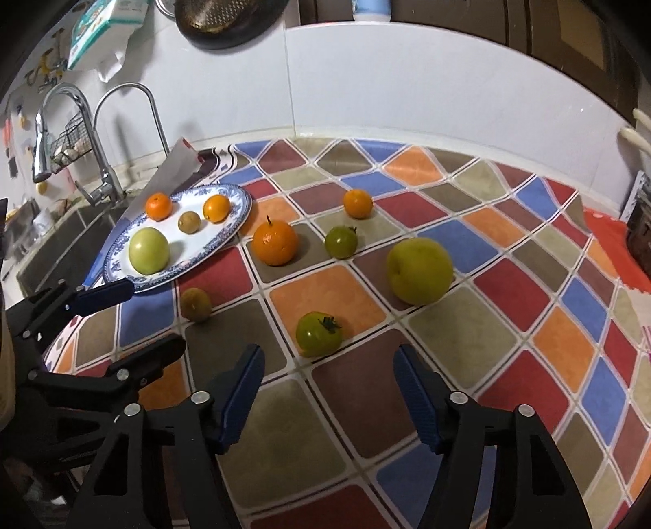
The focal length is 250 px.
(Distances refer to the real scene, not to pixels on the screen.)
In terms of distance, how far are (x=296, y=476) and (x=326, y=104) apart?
0.45m

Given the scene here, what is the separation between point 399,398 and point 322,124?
0.40m

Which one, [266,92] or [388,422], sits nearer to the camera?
[388,422]

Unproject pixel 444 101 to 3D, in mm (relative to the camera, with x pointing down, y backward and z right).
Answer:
(-271, -279, 175)

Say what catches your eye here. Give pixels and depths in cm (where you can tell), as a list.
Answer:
- yellow-green apple (420, 271): 15.5 cm
- small brown fruit (196, 303): 16.9 cm
- blue-rimmed white plate (240, 204): 28.4 cm
- sink (61, 240)
- green tomato (318, 334): 14.5 cm

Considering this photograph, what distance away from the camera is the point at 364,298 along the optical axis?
191mm

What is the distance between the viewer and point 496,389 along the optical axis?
130mm

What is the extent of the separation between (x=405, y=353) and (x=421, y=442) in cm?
6.7

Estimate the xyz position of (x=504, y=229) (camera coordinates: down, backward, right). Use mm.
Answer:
(-61, -247, 213)

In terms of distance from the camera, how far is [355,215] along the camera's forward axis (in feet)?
0.84

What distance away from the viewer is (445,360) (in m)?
0.15

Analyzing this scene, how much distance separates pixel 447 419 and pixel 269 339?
0.431 ft

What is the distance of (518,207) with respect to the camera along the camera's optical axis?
28.3 centimetres

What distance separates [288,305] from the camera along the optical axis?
19.0 cm

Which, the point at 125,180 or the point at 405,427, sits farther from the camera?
the point at 125,180

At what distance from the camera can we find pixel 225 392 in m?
0.08

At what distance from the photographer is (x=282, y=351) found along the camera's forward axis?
0.534ft

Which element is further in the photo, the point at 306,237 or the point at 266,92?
the point at 266,92
